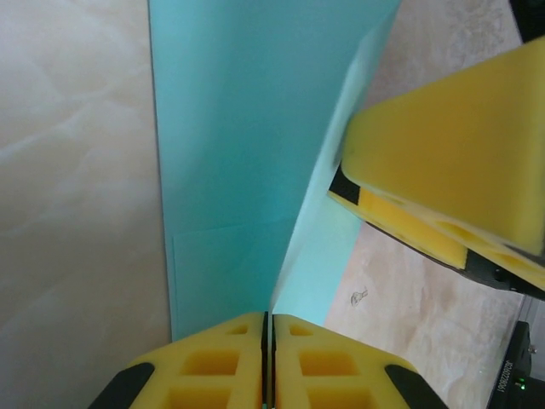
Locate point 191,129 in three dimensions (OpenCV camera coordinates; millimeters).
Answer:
(-21, -21, 91)

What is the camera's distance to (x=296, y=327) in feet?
0.267

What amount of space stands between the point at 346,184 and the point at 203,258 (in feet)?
0.182

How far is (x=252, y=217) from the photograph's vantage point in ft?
0.347

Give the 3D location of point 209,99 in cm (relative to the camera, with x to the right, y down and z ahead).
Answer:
(-1.6, -3.1, 9.5)

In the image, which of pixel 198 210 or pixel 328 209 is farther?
pixel 328 209

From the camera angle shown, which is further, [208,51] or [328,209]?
[328,209]

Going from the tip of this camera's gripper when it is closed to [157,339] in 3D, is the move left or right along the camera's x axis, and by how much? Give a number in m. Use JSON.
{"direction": "left", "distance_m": 0.028}

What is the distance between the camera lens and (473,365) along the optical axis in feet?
0.895

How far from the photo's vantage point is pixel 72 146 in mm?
71

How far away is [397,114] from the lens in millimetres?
68

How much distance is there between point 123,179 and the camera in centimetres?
7.8

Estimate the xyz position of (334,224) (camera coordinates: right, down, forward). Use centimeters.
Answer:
(2.7, 0.7, 13.4)

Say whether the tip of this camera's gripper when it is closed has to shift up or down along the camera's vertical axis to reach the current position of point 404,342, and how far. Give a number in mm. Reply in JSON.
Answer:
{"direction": "down", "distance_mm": 40}

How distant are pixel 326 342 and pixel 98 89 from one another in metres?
0.075

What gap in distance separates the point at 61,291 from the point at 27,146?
3.0cm

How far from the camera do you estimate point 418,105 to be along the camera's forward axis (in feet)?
0.213

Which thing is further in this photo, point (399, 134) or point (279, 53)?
point (279, 53)

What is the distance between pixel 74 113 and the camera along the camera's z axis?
0.232 feet

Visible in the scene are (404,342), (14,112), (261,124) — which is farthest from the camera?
(404,342)

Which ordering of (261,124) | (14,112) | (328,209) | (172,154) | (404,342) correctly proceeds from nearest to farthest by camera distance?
(14,112) < (172,154) < (261,124) < (328,209) < (404,342)

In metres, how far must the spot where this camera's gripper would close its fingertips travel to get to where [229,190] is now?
0.041

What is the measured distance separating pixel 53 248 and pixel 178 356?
0.111ft

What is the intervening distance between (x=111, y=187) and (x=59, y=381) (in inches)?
1.67

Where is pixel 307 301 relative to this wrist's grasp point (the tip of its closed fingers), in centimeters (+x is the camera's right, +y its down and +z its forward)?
(1.4, 0.1, 3.1)

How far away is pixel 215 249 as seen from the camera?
3.78 inches
